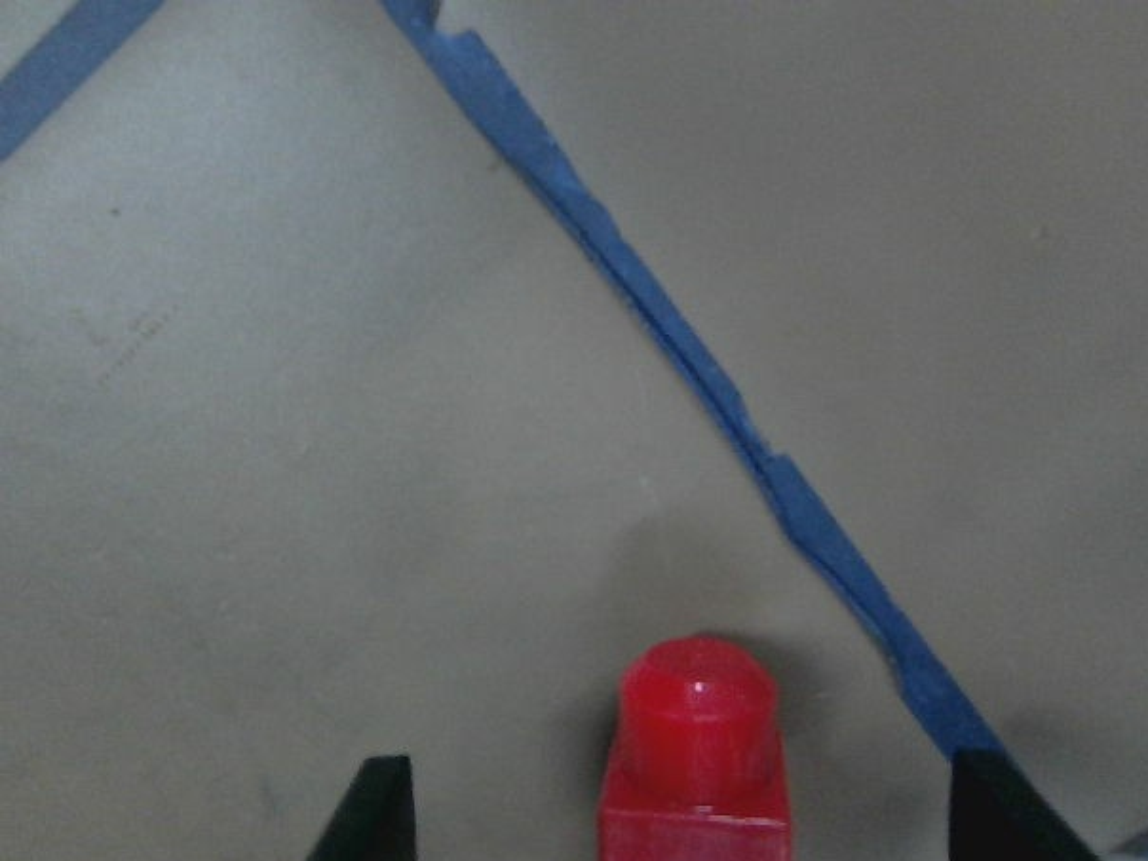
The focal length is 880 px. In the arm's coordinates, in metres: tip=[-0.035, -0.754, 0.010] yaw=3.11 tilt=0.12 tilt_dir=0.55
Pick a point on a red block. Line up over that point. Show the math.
Red block: pixel (694, 799)
Going straight down, the gripper lands at: (677, 774)
Offset right in the picture: about 0.004 m
Offset up in the picture: about 0.004 m
Picture right, in the arm's axes = (cos(yaw), sin(yaw)) = (cos(3.11), sin(3.11)) = (-1.000, 0.032)
Picture up, in the arm's axes = (-sin(yaw), cos(yaw)) = (-0.032, -1.000)
Move = offset right * picture right + offset up * picture up = 0.004 * (-1.000, 0.032) + 0.004 * (-0.032, -1.000) = (-0.004, -0.004) m
Goal = tip + move = (-0.035, -0.754) + (-0.004, -0.004) = (-0.039, -0.758) m
Distance to move = sqrt((-0.004)^2 + (-0.004)^2) = 0.006 m
Lined up to begin with (within 0.02 m)? 0.006 < 0.02, so yes
